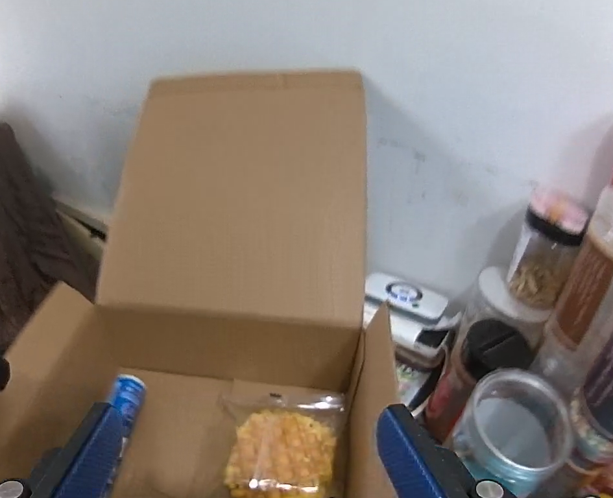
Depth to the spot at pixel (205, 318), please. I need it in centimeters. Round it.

31 cm

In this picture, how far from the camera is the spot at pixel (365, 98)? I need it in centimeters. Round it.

38 cm

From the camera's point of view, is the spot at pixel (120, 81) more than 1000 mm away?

No

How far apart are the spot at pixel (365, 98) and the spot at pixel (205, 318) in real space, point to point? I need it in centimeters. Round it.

26 cm

